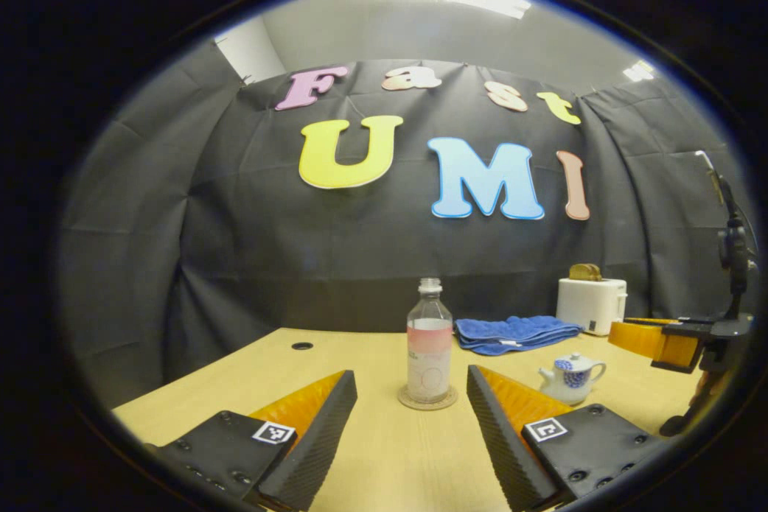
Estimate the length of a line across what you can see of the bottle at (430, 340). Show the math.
Real size ~ 6.1 cm
Opposite edges: (407, 340), (451, 340)
Apparent size = 451 - 407 = 44 px
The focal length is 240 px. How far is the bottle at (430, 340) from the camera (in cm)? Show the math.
Distance = focal length * real size / apparent size = 240 * 6.1 / 44 = 33.3 cm
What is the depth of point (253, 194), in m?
0.658
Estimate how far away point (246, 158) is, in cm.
66.4
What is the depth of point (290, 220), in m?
0.657
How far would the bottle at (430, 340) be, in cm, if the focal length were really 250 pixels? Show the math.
Distance = focal length * real size / apparent size = 250 * 6.1 / 44 = 34.7 cm
